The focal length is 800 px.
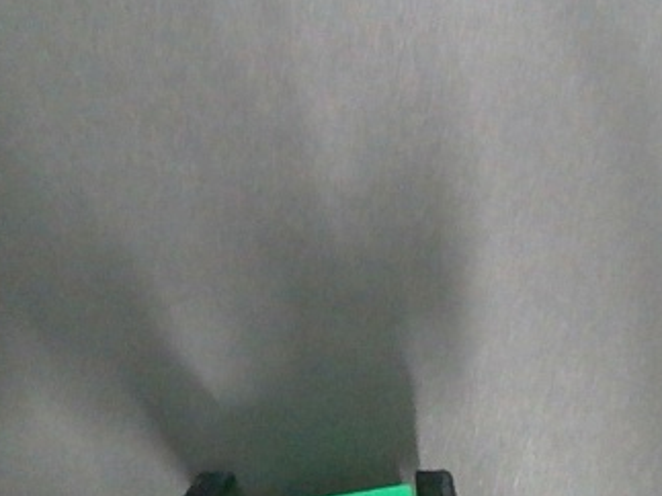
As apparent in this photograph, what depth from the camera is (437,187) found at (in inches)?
6.16

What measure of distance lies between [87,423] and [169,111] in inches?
2.61

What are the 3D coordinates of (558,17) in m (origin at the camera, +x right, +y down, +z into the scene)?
(0.044, -0.044, 0.150)

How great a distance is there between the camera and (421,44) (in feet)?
0.50

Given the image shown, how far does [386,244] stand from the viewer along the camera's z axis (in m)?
0.16

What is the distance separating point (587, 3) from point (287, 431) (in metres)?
0.10

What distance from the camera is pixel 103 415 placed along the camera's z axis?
6.53 inches

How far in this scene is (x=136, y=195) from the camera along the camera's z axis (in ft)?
0.51

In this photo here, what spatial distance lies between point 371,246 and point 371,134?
22 millimetres

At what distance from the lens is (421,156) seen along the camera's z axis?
15.5 centimetres

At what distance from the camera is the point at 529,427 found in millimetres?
165

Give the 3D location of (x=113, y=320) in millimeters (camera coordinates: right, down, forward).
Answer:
(-43, 15, 162)

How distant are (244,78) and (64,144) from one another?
0.04 m

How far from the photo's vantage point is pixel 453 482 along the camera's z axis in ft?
0.50

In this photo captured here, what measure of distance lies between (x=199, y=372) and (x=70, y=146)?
51 mm

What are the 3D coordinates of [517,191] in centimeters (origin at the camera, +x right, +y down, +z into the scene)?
(3.7, -1.1, 15.6)

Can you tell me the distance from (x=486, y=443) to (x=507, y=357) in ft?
0.06

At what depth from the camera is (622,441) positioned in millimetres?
166
